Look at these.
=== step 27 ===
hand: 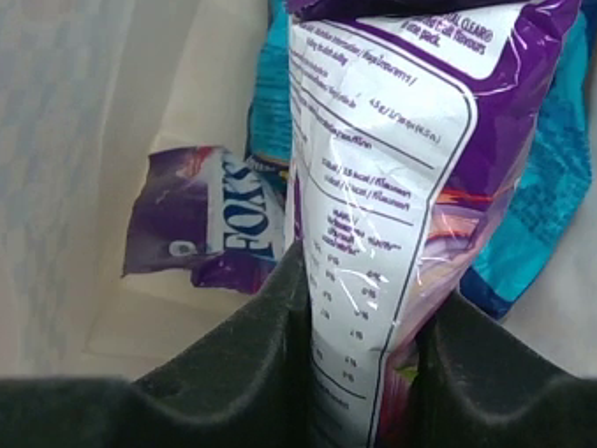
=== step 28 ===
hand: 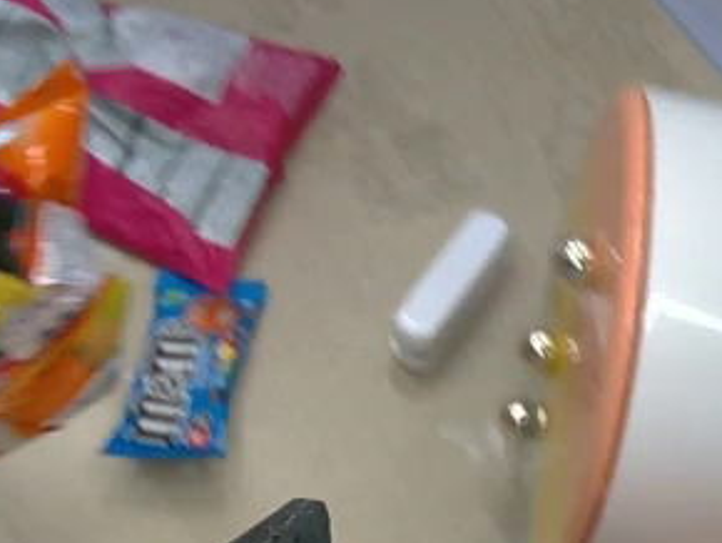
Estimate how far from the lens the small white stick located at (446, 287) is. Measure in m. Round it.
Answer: Around 0.58 meters
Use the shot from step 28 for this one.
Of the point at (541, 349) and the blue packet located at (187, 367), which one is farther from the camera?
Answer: The blue packet located at (187, 367)
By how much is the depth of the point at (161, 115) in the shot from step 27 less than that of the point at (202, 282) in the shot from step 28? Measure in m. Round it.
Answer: 0.25 meters
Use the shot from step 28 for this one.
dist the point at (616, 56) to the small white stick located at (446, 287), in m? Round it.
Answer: Around 0.27 meters
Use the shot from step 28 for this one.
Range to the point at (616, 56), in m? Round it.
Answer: Around 0.74 meters
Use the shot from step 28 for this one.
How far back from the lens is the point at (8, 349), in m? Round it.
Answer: Around 0.34 meters
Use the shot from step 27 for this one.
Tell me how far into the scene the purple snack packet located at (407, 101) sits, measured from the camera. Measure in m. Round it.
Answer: Around 0.08 meters
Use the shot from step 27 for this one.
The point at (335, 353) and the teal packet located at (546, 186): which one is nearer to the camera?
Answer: The point at (335, 353)
